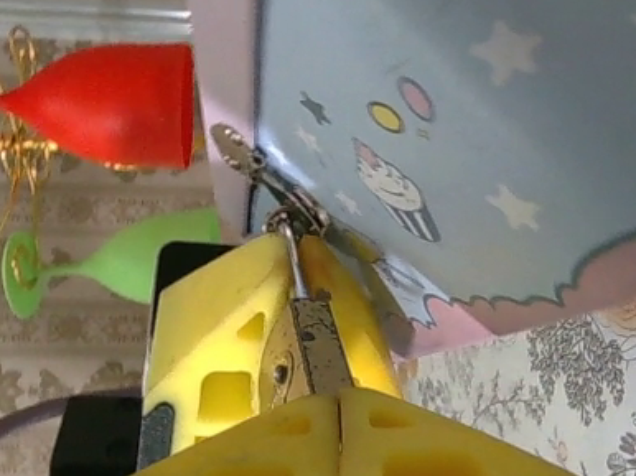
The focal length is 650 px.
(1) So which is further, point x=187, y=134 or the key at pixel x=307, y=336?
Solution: Point x=187, y=134 is deeper.
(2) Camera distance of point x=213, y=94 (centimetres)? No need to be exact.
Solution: The camera is 13 cm from point x=213, y=94.
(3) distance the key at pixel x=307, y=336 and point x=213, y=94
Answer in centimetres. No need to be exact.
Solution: Estimated: 5 cm.
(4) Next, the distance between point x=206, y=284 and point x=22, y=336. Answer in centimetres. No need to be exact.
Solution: My estimate is 72 cm.
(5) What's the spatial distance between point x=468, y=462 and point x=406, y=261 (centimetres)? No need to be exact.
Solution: The distance is about 5 cm.
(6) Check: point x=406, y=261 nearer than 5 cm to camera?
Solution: No
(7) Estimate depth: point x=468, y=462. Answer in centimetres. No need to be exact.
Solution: The depth is 7 cm.
